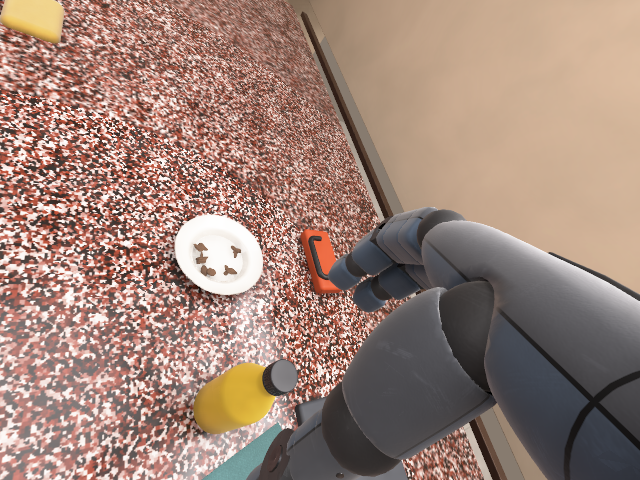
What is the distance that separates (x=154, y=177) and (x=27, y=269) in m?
0.233

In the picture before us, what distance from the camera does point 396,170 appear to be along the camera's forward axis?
114.7cm

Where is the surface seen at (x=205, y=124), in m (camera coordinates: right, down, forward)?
(-0.249, -0.251, 0.709)

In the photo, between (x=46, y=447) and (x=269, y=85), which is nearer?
(x=46, y=447)

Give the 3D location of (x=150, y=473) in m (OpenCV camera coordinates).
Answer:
(-0.190, 0.261, 0.366)

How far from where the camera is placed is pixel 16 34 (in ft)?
1.803

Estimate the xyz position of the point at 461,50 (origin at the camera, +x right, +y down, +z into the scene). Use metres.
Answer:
(0.429, -0.575, 0.991)

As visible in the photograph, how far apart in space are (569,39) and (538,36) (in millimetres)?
77

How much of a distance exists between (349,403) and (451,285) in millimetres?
38

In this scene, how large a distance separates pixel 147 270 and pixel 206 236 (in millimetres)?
113

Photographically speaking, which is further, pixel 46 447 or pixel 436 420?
pixel 46 447

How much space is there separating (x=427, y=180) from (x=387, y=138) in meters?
0.251

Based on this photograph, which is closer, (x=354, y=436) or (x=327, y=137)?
(x=354, y=436)

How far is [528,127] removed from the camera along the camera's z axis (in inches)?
32.64

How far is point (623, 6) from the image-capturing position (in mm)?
704

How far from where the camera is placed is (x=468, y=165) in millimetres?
944

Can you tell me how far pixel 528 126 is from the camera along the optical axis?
32.65 inches

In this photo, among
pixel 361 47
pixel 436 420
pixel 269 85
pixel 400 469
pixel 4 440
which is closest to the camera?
pixel 436 420

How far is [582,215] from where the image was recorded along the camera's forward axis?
728mm

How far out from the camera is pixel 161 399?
40.7 cm

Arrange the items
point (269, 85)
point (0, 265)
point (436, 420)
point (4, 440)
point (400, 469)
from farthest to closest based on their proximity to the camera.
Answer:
point (269, 85), point (400, 469), point (0, 265), point (4, 440), point (436, 420)

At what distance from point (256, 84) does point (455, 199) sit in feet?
2.169

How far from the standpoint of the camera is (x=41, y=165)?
46.6 centimetres
